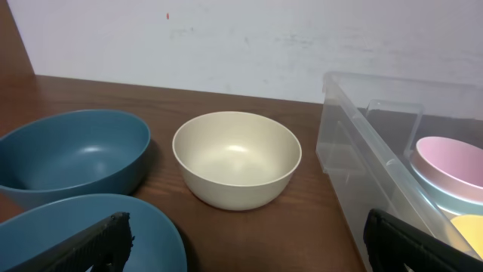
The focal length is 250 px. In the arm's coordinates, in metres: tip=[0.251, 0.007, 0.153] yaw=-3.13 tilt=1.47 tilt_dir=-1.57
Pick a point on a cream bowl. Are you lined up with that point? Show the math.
Cream bowl: pixel (237, 150)
Going straight down, the gripper lands: below the picture
Offset right in the picture ≈ 0.007 m
Offset up in the picture ≈ 0.265 m
Picture right, in the arm's axes = (cos(yaw), sin(yaw)) = (cos(-3.13), sin(-3.13)) = (-1.000, -0.012)
Picture up, in the arm's axes = (-sin(yaw), cos(yaw)) = (0.012, -1.000)
Move = offset right · picture right + offset up · picture up = 0.007 · (-1.000, -0.012) + 0.265 · (0.012, -1.000) = (-0.004, -0.265) m
Goal = tip + move = (0.251, 0.007) + (-0.004, -0.265) = (0.247, -0.258) m
Distance to move = √((-0.004)² + (-0.265)²) = 0.265 m
Lined up (within 0.02 m)? 0.265 ≥ 0.02, so no
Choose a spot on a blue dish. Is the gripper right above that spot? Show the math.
Blue dish: pixel (72, 155)
Going straight down, the gripper lands: below the picture
Offset right in the picture ≈ -0.234 m
Offset up in the picture ≈ 0.226 m
Picture right, in the arm's axes = (cos(yaw), sin(yaw)) = (cos(-3.13), sin(-3.13)) = (-1.000, -0.012)
Picture up, in the arm's axes = (-sin(yaw), cos(yaw)) = (0.012, -1.000)
Move = offset right · picture right + offset up · picture up = -0.234 · (-1.000, -0.012) + 0.226 · (0.012, -1.000) = (0.237, -0.223) m
Goal = tip + move = (0.251, 0.007) + (0.237, -0.223) = (0.488, -0.216) m
Distance to move = √(0.237² + (-0.223)²) = 0.325 m
Lined up (within 0.02 m)? 0.325 ≥ 0.02, so no
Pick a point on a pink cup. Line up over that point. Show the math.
Pink cup: pixel (447, 159)
Going straight down, the gripper lands: below the picture
Offset right in the picture ≈ 0.213 m
Offset up in the picture ≈ 0.133 m
Picture right, in the arm's axes = (cos(yaw), sin(yaw)) = (cos(-3.13), sin(-3.13)) = (-1.000, -0.012)
Picture up, in the arm's axes = (-sin(yaw), cos(yaw)) = (0.012, -1.000)
Move = offset right · picture right + offset up · picture up = 0.213 · (-1.000, -0.012) + 0.133 · (0.012, -1.000) = (-0.211, -0.136) m
Goal = tip + move = (0.251, 0.007) + (-0.211, -0.136) = (0.040, -0.129) m
Distance to move = √((-0.211)² + (-0.136)²) = 0.251 m
Already lined up (within 0.02 m)? 0.251 ≥ 0.02, so no
